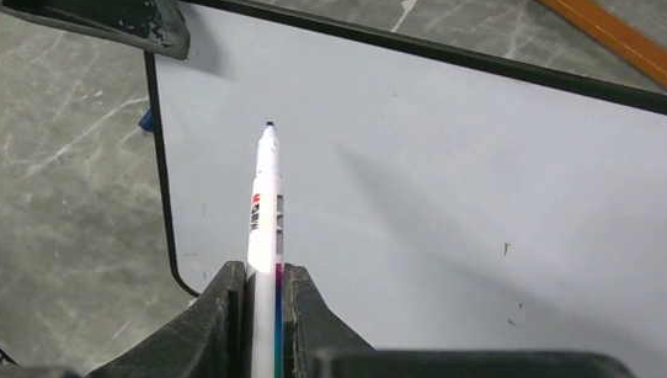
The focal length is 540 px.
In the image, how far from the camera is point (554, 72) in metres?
0.206

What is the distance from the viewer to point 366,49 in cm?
22.5

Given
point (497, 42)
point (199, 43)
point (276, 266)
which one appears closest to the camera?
point (276, 266)

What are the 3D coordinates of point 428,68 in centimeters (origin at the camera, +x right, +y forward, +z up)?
(3.7, 21.9, 4.8)

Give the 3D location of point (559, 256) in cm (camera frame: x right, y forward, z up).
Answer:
(10.0, 24.4, -3.0)

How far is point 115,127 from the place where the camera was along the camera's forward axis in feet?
1.457

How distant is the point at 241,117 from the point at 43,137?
0.910 ft

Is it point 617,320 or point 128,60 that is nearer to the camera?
point 617,320

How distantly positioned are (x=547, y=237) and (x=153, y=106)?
20.5 cm

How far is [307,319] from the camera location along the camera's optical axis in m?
0.100

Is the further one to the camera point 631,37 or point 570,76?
point 631,37

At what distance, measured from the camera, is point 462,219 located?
0.830ft

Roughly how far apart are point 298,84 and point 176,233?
0.473 feet

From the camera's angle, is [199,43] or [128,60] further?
[128,60]

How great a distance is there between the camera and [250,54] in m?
0.244

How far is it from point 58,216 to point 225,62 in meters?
0.256

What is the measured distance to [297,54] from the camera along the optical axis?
0.236 m

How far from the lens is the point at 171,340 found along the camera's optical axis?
0.292 feet

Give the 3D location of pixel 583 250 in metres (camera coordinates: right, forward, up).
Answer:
(0.107, 0.237, -0.027)

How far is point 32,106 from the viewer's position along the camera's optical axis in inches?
18.12

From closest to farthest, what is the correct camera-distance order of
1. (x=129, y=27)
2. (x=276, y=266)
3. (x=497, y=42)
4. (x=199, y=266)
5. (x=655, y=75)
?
(x=276, y=266) < (x=129, y=27) < (x=199, y=266) < (x=655, y=75) < (x=497, y=42)

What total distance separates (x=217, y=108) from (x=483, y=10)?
0.279m

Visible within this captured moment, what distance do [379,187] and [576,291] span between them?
101mm
